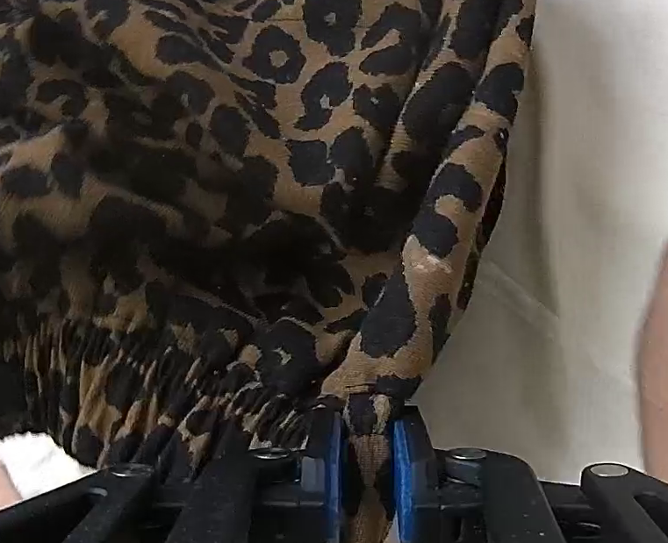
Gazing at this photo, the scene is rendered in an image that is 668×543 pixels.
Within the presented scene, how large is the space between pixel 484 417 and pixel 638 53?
0.491 feet

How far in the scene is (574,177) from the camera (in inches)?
8.73

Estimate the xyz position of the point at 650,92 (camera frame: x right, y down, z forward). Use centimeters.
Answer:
(11.6, -6.7, 21.7)

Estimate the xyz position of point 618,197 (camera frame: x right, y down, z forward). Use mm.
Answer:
(98, -26, 211)

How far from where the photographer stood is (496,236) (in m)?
0.23

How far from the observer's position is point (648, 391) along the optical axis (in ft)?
0.61

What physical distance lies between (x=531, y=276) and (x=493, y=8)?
0.302 feet

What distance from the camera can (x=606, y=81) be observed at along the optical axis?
0.746ft

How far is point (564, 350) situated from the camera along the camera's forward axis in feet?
0.67

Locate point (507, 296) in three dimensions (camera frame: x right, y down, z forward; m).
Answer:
(0.059, 0.009, 0.219)

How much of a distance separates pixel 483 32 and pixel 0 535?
0.16m

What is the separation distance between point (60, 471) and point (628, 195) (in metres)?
0.29

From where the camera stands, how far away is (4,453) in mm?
329

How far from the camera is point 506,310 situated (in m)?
0.22

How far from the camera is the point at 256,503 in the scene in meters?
0.09

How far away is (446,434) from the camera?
212mm
